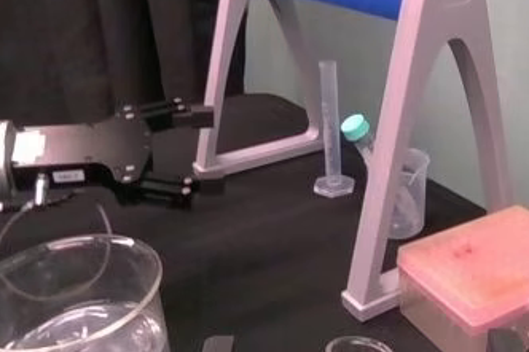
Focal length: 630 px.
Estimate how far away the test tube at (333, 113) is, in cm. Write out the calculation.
Real size ≈ 13.6 cm
Edges: (333, 61), (333, 196)
Size in the image = 196 - 61 = 135 px
Depth = focal length × real size / size in the image = 630 × 13.6 / 135 = 63.5 cm
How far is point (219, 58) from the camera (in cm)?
63.7
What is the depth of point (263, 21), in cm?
151.2
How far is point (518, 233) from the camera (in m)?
0.45
